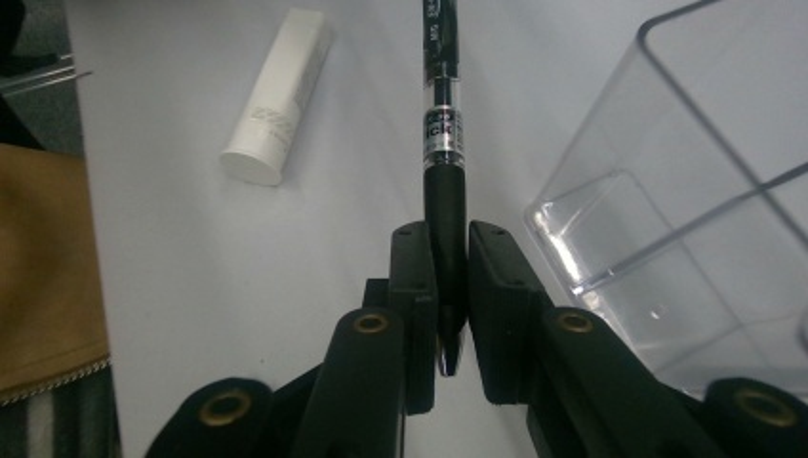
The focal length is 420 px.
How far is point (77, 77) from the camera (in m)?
0.216
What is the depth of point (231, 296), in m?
0.175
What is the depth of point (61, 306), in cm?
19.2
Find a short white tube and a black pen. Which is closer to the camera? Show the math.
Short white tube: at (277, 94), depth ≈ 18.5 cm
Black pen: at (439, 123), depth ≈ 9.9 cm
Comparison: 9.9 < 18.5
Closer: black pen
